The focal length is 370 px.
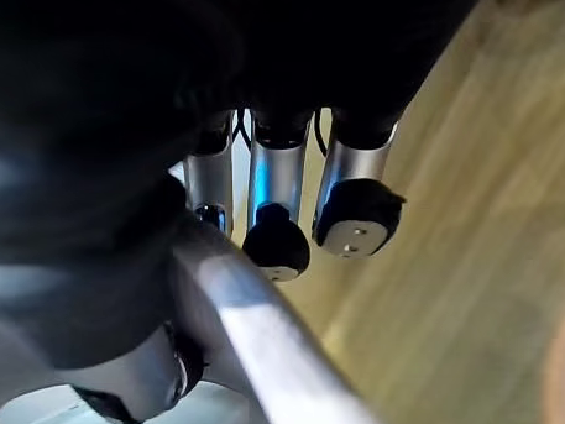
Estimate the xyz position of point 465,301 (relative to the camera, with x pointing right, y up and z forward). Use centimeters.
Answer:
(7.1, -3.5, 15.0)

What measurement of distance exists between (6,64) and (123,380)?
5.7 cm

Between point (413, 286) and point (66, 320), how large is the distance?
0.145m

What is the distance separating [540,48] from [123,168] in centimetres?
15.0

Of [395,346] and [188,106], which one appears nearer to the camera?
[188,106]

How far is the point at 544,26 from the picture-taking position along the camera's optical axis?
0.463 ft

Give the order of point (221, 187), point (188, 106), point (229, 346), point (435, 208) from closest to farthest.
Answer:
point (188, 106), point (229, 346), point (221, 187), point (435, 208)

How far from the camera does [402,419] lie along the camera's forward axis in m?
0.159

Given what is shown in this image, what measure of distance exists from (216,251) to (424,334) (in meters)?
0.120

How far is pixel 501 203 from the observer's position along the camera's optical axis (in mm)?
145

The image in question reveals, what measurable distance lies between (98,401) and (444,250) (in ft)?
0.453

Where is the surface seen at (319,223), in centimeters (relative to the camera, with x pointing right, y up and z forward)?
(1.1, -0.4, 11.8)

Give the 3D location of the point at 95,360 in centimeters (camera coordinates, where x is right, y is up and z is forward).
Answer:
(-3.3, -2.6, 6.1)

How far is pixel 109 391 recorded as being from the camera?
67 millimetres

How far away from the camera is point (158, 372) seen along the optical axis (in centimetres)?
7.2

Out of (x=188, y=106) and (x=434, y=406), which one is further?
(x=434, y=406)

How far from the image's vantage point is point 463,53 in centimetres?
16.1

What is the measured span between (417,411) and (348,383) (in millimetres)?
120

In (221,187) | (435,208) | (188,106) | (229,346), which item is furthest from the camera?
(435,208)

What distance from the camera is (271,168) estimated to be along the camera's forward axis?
0.397 feet

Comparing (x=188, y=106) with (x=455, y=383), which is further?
(x=455, y=383)

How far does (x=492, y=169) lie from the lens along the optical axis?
14.8 cm

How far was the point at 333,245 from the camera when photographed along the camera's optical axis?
118mm
